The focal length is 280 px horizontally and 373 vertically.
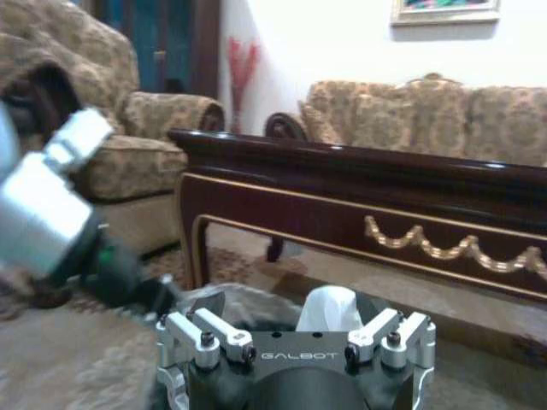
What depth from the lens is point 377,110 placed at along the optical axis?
83.34 inches

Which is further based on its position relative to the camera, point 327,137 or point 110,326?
point 327,137

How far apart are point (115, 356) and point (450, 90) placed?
2.427 meters

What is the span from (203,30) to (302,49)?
1.015 meters

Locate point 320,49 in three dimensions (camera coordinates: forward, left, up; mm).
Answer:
(2670, -433, 1167)

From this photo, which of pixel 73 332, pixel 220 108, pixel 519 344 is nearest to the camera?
pixel 73 332

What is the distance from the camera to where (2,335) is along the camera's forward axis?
0.838m

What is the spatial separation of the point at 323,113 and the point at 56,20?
5.954 ft

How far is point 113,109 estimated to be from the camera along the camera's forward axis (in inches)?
63.39

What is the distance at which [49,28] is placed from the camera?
4.500ft

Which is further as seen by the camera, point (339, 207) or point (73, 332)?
point (73, 332)

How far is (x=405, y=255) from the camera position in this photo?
2.173ft

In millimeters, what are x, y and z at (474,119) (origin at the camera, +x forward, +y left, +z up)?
(2000, -1447, 495)

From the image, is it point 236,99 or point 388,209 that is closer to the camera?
point 388,209

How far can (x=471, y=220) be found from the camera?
605mm

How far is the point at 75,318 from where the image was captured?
3.072 feet

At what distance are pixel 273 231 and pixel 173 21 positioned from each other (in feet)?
9.044

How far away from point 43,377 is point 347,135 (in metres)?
2.137

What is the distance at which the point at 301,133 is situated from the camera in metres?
1.904

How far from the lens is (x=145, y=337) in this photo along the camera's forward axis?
0.879 meters

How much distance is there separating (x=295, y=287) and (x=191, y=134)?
0.720 meters

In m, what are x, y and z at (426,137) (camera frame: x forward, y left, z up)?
(2.093, -1.147, 0.415)

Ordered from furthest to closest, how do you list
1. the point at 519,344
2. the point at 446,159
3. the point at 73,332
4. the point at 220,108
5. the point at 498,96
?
the point at 498,96, the point at 220,108, the point at 519,344, the point at 73,332, the point at 446,159
